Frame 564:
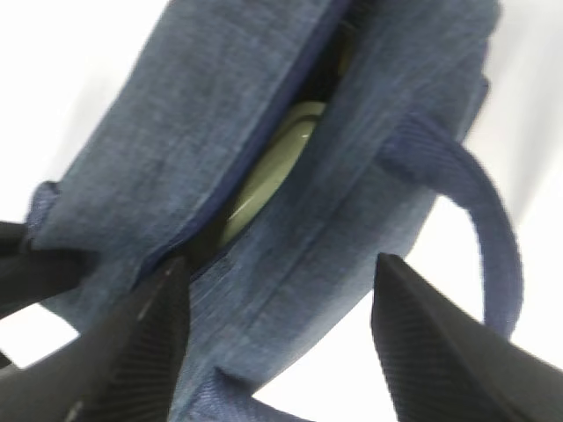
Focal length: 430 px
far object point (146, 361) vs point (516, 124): point (516, 124)
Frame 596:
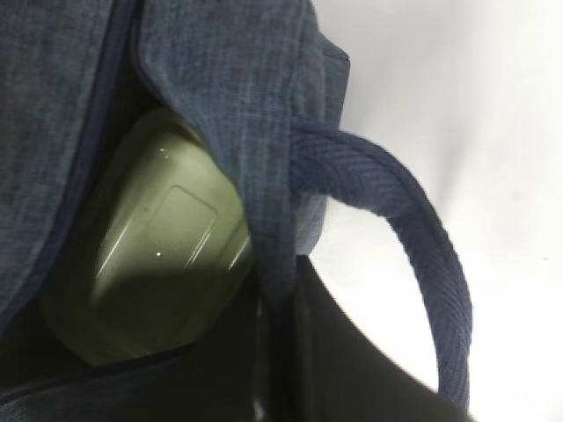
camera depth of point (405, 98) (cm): 28.0
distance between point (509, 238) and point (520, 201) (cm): 2.5
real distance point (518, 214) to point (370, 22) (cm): 15.4
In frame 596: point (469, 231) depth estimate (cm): 27.7
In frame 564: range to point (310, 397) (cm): 34.5
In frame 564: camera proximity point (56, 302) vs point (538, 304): point (56, 302)
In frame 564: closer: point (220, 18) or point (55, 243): point (220, 18)
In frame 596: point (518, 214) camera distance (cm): 27.3
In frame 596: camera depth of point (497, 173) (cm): 27.3
